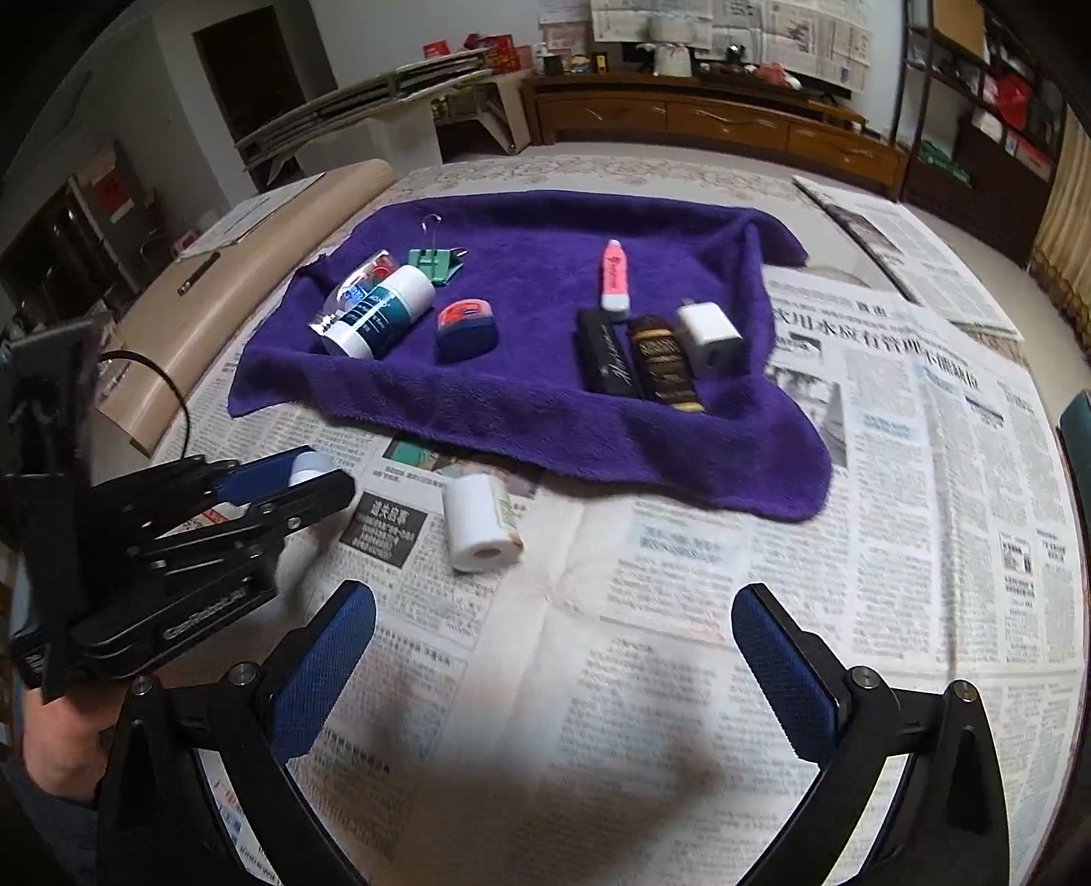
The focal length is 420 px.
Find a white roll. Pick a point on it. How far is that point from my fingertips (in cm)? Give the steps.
Where the fingertips would meet: pixel (557, 581), depth ≈ 12.9 cm
White roll: pixel (476, 522), depth ≈ 15.5 cm
Forward = object depth − fingertip depth = 15.5 − 12.9 = 2.6 cm
Right of the fingertips ≈ -3.0 cm
Down from the fingertips ≈ -1.5 cm
Total distance = √(forward² + right² + down²) = √(2.6² + (-3.0)² + (-1.5)²) = 4.2 cm
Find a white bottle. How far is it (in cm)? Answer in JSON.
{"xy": [381, 310], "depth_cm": 22.7}
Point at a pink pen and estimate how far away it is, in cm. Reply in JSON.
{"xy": [616, 276], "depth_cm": 24.0}
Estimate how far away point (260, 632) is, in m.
0.17
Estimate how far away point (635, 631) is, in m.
0.15
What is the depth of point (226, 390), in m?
0.27
